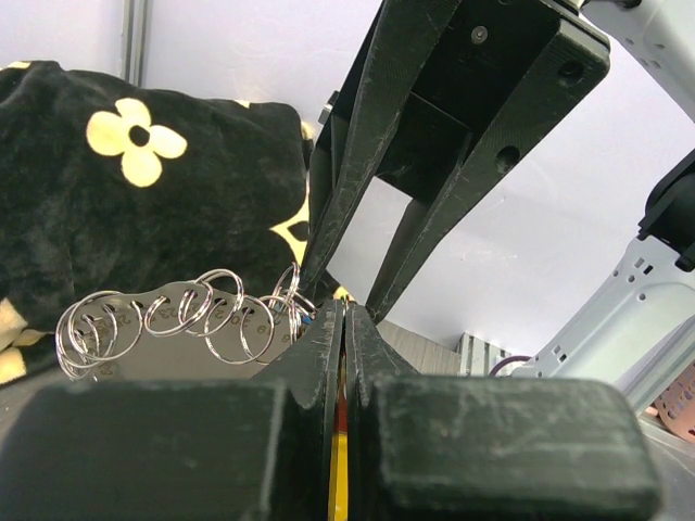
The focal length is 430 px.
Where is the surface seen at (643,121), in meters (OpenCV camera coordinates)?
(0.410, -0.196, 0.584)

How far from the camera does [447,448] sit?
31mm

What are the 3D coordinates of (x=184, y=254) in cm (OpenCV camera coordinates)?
(-19.2, -0.9, 49.9)

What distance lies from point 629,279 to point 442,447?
0.40m

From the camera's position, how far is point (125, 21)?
0.70 metres

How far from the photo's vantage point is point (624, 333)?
35.7 centimetres

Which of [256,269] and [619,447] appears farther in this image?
[256,269]

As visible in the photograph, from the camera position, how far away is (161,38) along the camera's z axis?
28.58 inches

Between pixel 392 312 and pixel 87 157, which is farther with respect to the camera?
pixel 392 312

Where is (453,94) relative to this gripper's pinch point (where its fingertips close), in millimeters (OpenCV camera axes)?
(44, -83, 17)

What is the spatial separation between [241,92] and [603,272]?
67.1 cm

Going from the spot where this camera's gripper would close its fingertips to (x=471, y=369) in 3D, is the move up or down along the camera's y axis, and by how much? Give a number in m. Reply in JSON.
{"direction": "down", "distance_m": 0.159}

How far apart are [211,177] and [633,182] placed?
23.36 inches

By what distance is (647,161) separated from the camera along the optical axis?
1.975 feet

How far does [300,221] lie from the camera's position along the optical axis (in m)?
0.61

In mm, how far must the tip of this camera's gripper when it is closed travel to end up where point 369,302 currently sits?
22

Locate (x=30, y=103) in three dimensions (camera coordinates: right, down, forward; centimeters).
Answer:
(-30.2, -15.1, 40.2)

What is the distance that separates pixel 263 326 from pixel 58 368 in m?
0.43

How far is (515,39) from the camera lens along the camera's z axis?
14.6cm

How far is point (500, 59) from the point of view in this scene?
152mm

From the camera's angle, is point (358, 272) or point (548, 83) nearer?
point (548, 83)

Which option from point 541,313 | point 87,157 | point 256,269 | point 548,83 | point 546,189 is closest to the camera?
point 548,83

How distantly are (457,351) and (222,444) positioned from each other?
766 millimetres

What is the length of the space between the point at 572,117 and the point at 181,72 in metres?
0.64

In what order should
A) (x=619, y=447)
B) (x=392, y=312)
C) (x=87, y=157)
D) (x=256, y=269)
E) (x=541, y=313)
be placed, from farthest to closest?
1. (x=392, y=312)
2. (x=541, y=313)
3. (x=256, y=269)
4. (x=87, y=157)
5. (x=619, y=447)

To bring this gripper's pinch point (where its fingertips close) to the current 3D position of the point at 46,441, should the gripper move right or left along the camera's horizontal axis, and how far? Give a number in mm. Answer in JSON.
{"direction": "left", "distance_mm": 20}

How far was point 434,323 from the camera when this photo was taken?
2.601 ft
